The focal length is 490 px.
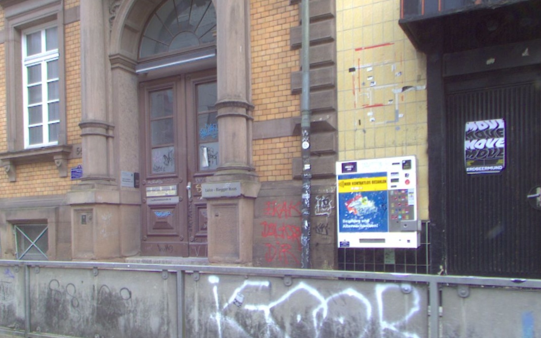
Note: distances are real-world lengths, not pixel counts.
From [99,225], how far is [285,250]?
125 inches

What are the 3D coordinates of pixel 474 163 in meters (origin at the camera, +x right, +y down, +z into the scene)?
(2.41, -0.04, 6.17)

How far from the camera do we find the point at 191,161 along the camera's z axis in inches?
324

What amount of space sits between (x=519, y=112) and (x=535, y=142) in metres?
0.38

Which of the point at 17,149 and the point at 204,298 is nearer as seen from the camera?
the point at 204,298

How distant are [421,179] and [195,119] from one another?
3842 mm

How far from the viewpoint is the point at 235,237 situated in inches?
261

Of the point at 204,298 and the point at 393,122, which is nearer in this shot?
the point at 204,298

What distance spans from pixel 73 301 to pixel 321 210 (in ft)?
10.8

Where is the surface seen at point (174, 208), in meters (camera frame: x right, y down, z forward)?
(-1.64, 0.65, 8.30)

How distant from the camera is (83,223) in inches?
306

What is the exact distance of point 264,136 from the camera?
715cm

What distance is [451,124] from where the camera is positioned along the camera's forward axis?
6.32 m

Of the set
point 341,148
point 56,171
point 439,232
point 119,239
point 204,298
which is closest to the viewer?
point 204,298

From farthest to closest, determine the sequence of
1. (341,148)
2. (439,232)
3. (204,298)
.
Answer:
1. (341,148)
2. (439,232)
3. (204,298)

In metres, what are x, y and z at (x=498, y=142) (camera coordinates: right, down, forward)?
(2.65, -0.28, 6.10)

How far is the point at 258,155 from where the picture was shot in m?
7.13

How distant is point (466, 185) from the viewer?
20.2 ft

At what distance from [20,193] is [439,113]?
24.8 feet

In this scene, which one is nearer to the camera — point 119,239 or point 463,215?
point 463,215

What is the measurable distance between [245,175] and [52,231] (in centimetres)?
399

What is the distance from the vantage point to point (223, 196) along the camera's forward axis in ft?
22.0

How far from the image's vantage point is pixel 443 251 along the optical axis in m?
6.04
